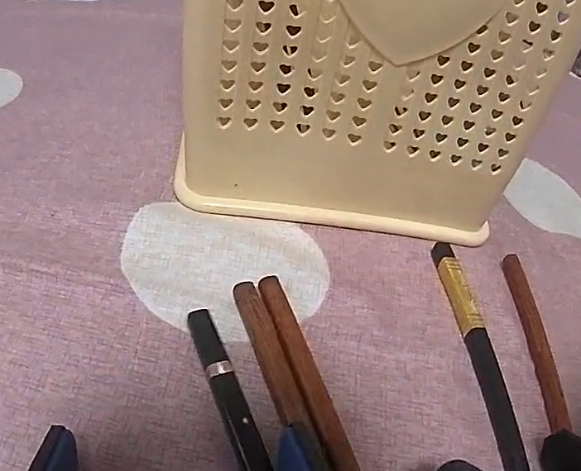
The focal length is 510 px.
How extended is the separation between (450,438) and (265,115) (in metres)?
0.116

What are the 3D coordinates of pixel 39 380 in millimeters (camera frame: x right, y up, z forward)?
(-69, -40, 124)

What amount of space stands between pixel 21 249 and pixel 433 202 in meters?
0.153

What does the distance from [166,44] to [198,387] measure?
24.0cm

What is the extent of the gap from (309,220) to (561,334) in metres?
0.112

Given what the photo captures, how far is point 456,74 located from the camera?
15.4cm

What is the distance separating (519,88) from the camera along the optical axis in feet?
0.516

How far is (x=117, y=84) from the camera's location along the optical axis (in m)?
0.252

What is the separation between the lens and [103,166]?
7.81 inches

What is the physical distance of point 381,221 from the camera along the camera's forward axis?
0.642ft

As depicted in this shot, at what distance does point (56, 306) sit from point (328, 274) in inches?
3.59

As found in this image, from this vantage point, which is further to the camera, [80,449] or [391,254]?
[391,254]

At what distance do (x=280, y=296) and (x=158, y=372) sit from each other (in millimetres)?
45

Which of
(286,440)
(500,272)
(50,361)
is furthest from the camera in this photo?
(500,272)

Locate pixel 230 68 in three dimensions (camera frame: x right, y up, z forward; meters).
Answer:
(-0.017, 0.052, 0.152)

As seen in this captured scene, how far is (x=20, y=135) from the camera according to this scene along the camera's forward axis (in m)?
0.207

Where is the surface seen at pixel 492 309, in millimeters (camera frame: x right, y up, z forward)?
(78, -25, 182)

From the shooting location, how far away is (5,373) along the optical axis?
0.123 m

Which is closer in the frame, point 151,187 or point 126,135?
point 151,187

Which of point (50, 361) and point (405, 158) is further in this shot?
point (405, 158)

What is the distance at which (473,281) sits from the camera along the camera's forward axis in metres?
0.190

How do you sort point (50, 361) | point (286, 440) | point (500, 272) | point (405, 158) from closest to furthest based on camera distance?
point (286, 440) → point (50, 361) → point (405, 158) → point (500, 272)

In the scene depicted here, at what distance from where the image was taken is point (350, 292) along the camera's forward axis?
17.1 cm
